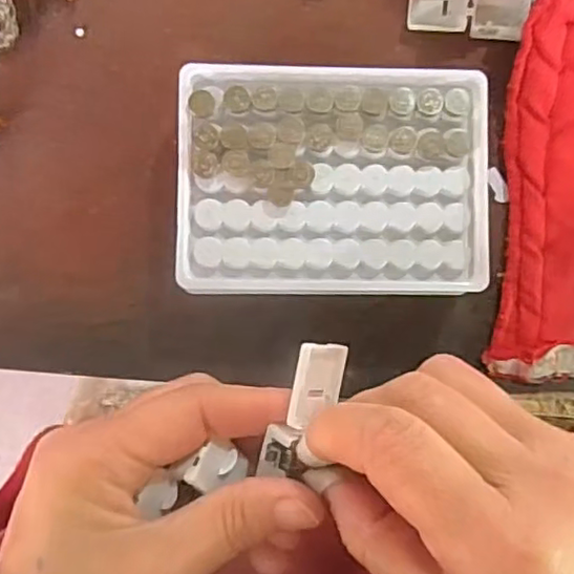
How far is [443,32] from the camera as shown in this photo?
1.037 ft

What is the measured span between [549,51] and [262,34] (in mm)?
133

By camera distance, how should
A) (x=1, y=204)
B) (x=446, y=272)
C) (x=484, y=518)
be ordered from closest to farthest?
(x=484, y=518)
(x=446, y=272)
(x=1, y=204)

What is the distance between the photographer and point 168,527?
7.89 inches

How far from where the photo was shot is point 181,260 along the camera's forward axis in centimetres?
27.8

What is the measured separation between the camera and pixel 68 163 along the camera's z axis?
1.030 ft

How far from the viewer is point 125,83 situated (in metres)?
0.32

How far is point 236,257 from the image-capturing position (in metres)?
0.28

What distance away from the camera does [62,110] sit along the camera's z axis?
1.033 ft

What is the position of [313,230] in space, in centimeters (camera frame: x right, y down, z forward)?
(1.1, -2.4, 28.3)

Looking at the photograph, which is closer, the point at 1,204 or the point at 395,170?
the point at 395,170

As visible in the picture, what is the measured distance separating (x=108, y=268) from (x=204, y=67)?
0.10 m

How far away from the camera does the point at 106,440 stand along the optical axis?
0.20 m

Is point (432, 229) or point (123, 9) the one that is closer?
point (432, 229)

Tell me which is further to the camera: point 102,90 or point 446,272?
point 102,90

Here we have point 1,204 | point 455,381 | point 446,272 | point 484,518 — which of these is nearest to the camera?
point 484,518

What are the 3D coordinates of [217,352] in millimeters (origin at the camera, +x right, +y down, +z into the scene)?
(-32, 30, 308)

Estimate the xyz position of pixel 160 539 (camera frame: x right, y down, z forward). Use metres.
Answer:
(-0.038, 0.076, 0.199)

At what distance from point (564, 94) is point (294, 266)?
0.15m

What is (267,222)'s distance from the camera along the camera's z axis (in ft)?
0.93

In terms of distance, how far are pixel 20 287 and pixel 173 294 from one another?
0.07m

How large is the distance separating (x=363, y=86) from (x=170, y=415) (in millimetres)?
160
